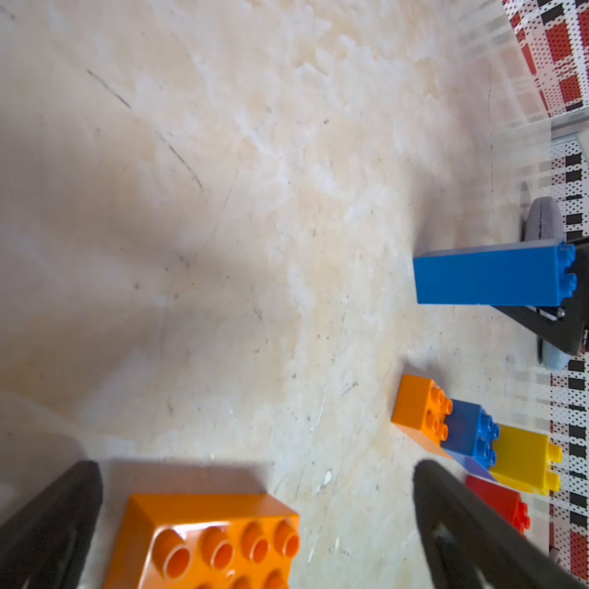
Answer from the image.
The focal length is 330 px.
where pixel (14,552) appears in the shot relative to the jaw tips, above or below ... Below
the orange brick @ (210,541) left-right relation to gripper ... Left
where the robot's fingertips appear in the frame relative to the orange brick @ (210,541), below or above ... Above
